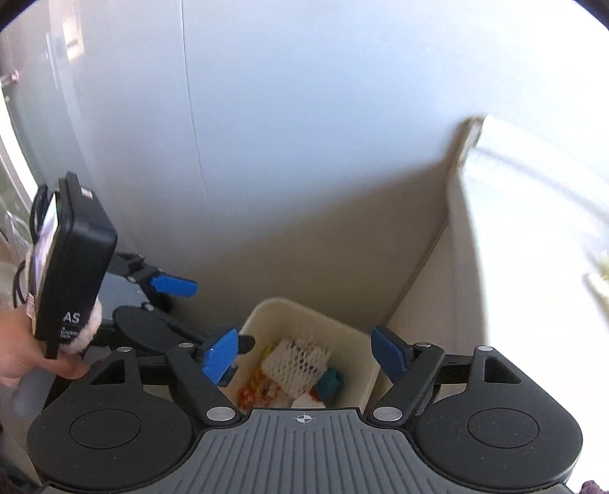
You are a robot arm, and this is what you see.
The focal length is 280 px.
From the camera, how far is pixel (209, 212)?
438 mm

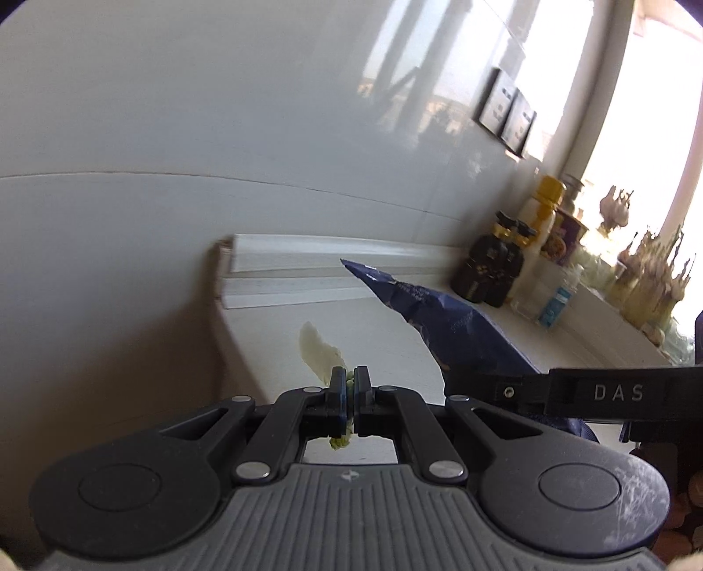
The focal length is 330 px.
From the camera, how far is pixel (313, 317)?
317 mm

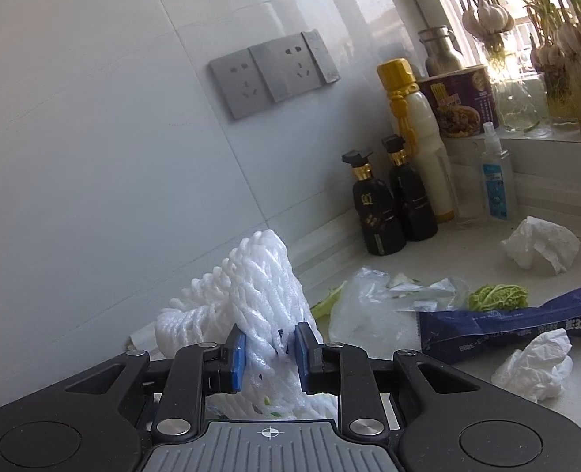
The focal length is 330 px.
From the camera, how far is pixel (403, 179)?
432 mm

